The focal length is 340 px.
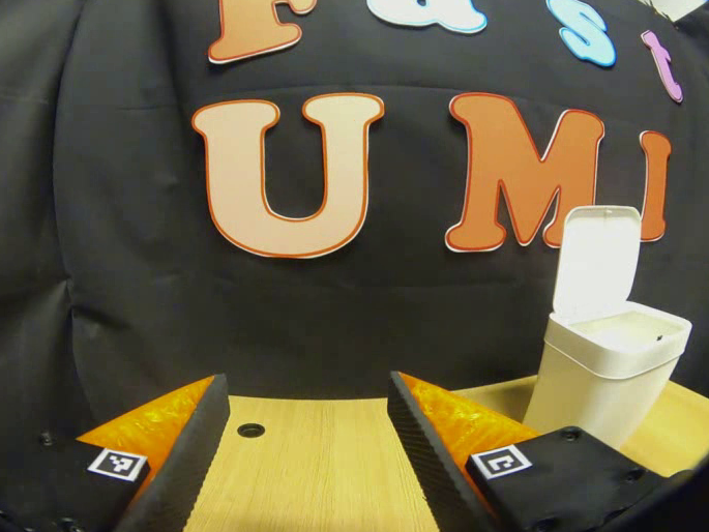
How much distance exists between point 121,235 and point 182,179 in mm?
173

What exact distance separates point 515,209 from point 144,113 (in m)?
0.75

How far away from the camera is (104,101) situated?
1.391ft

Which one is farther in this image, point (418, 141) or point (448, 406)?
point (418, 141)

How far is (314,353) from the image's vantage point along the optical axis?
64.1 cm

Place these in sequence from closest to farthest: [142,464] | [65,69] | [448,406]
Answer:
[142,464], [448,406], [65,69]

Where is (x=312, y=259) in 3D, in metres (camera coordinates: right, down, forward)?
(-0.075, -0.013, 0.585)

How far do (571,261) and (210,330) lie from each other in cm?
67.9

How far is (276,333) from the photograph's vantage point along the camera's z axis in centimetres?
62.6

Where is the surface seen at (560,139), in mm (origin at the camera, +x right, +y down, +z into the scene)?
(421, -264, 521)

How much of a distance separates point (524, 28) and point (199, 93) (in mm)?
707

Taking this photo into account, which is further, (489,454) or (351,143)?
(351,143)

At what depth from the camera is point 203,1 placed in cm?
42.8

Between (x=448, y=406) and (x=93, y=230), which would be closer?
(x=448, y=406)

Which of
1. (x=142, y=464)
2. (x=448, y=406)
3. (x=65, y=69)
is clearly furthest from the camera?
(x=65, y=69)

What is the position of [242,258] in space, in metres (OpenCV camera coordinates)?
(-0.206, -0.014, 0.588)

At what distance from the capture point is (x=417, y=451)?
0.10 metres

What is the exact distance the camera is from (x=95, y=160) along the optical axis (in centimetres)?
44.5

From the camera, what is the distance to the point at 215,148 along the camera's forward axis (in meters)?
0.53

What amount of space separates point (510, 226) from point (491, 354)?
0.31 meters

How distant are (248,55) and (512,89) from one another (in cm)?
51.0

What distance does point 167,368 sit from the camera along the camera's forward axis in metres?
0.59

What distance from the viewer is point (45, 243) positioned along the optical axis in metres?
0.40
